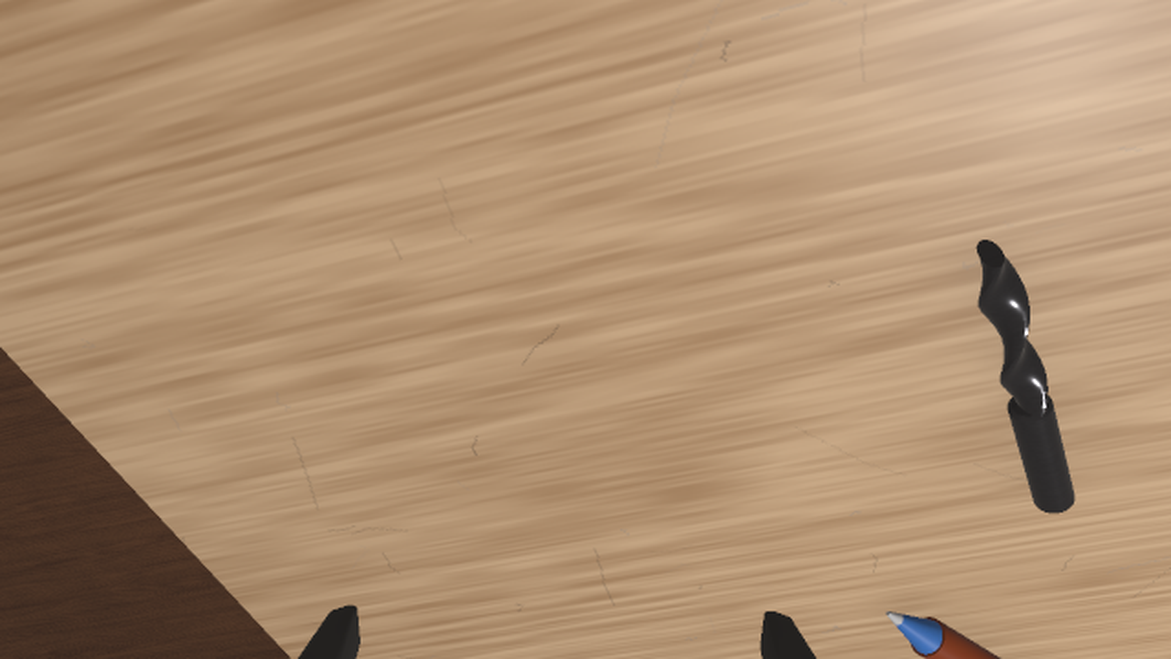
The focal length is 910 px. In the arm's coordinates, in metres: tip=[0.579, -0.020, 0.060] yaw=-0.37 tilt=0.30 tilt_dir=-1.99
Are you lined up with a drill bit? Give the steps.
Drill bit: at (1025, 383)
Going straight down, the gripper lands at: (575, 262)
Gap right in the image ≈ 0.089 m
Gap up in the image ≈ -0.021 m
Image right, in the arm's axes = (cos(yaw), sin(yaw)) = (cos(-0.37), sin(-0.37)) = (0.932, -0.362)
Image up, in the arm's axes = (-sin(yaw), cos(yaw)) = (0.362, 0.932)
Move = gap right * image right + gap up * image up = 0.089 * (0.932, -0.362) + (-0.021) * (0.362, 0.932) = (0.075, -0.052) m
Goal = tip + move = (0.579, -0.020) + (0.075, -0.052) = (0.654, -0.072) m
Length of the move = sqrt(0.075^2 + (-0.052)^2) = 0.091 m
Lined up (within 0.02 m)? 0.091 >= 0.02, so no
